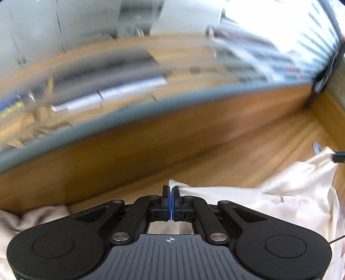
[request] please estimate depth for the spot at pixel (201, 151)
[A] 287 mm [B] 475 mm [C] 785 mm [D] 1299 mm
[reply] A
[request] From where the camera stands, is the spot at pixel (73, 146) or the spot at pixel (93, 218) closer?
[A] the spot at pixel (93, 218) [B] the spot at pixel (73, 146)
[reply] A
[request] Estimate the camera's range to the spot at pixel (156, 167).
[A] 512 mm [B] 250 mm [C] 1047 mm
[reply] B
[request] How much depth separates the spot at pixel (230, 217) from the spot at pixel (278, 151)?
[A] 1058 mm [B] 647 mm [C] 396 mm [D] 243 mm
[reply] D
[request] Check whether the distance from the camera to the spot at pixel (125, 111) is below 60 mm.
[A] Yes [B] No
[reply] B
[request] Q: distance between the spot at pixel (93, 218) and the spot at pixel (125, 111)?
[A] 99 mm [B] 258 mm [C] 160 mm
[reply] A
